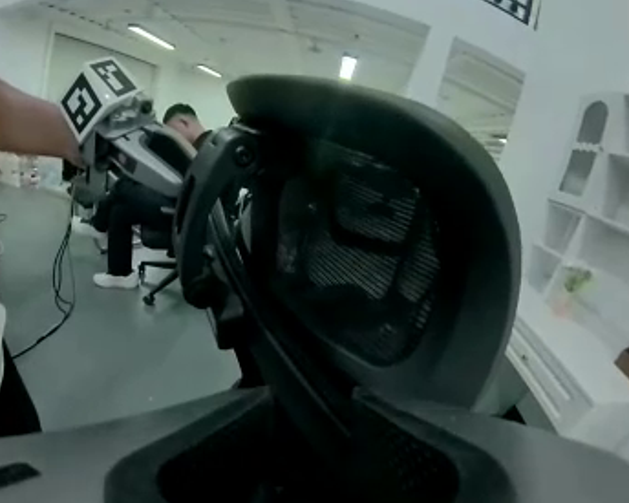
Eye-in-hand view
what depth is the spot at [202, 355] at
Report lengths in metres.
Roughly 1.29 metres
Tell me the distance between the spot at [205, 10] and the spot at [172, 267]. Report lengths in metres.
Roughly 3.47 metres
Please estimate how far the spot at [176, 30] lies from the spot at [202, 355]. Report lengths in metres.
Roughly 4.94 metres
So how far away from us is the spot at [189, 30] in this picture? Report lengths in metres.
Roughly 3.45 metres
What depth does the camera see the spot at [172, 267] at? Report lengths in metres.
Roughly 1.77 metres
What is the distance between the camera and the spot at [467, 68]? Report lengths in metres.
Roughly 2.60 metres
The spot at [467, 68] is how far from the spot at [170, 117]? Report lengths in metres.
Roughly 3.15 metres
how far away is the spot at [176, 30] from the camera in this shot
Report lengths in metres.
Roughly 3.46 metres
